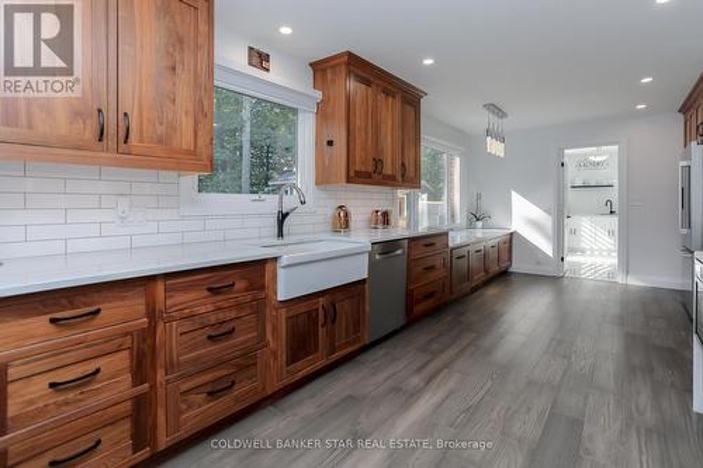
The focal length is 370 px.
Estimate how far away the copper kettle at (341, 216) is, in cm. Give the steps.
Edge pixels: (341, 204), (341, 232)
Real span ≈ 26.2 cm
Span in pixels = 232 − 204 = 28 px
Distance from the camera = focal length × real span ÷ span in pixels = 370 × 26.2 ÷ 28 = 346.2 cm
